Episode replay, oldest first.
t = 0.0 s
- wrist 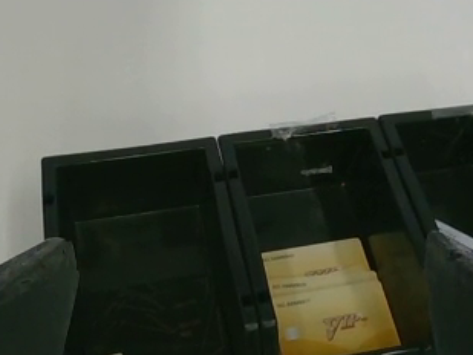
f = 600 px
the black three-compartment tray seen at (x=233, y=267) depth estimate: 0.37 m
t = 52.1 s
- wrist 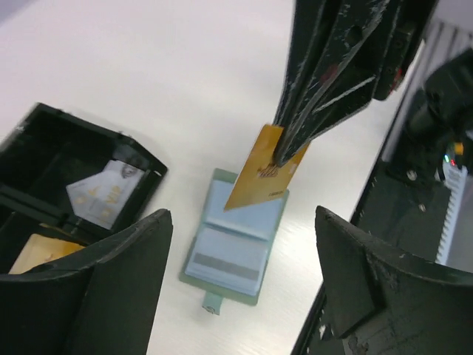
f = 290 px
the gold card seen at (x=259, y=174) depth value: 0.18 m
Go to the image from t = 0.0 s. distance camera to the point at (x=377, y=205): 0.43 m
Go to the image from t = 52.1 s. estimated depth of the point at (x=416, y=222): 0.41 m
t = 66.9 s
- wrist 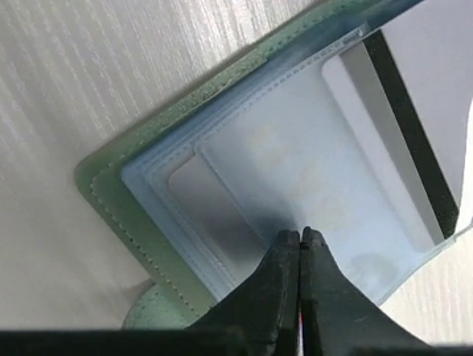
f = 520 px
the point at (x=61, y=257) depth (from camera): 0.14 m
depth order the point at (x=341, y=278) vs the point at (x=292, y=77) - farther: the point at (x=292, y=77)
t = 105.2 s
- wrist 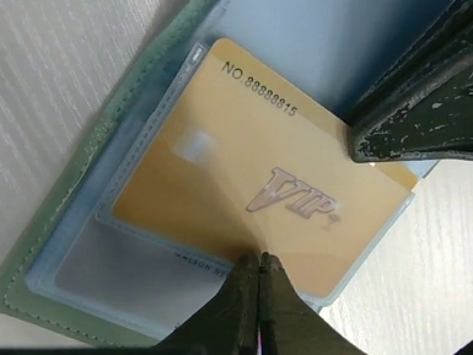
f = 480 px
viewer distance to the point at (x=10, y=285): 0.13 m
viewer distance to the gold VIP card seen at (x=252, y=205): 0.14 m
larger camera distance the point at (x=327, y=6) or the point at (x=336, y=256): the point at (x=336, y=256)
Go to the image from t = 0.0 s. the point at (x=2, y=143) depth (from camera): 0.50 m
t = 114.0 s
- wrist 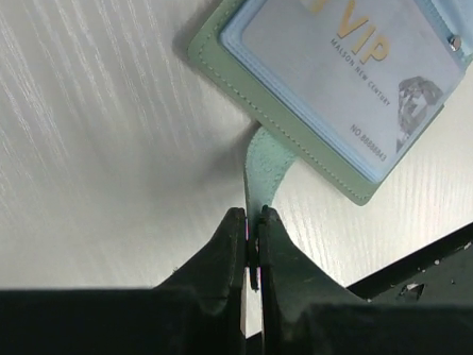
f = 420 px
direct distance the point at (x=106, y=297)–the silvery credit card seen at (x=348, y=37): 0.13 m
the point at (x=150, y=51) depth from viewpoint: 0.13 m
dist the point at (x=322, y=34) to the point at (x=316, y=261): 0.10 m
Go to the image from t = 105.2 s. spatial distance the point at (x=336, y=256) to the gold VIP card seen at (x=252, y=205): 0.04 m
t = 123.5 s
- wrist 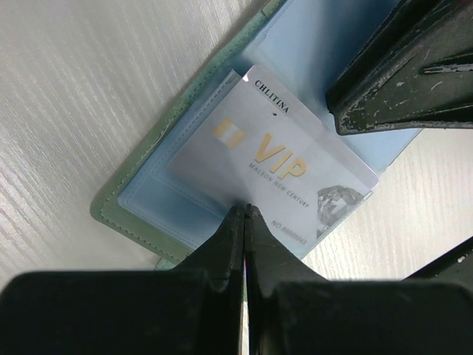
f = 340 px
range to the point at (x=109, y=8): 0.11 m
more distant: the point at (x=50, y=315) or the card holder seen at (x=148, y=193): the card holder seen at (x=148, y=193)
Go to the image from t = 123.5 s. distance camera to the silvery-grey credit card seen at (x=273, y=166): 0.14 m
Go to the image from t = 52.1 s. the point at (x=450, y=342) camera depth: 0.06 m
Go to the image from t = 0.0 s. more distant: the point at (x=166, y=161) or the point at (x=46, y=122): the point at (x=46, y=122)
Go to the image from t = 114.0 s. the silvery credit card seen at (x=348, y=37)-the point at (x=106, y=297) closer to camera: the point at (x=106, y=297)
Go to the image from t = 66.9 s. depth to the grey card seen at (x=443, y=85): 0.14 m
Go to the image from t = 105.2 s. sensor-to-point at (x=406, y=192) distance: 0.16 m
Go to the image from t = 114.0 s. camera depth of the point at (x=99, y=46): 0.12 m
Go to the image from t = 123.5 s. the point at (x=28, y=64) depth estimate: 0.11 m
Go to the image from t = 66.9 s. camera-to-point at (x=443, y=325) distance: 0.21 m
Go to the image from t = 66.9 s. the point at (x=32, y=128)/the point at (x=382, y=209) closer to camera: the point at (x=32, y=128)
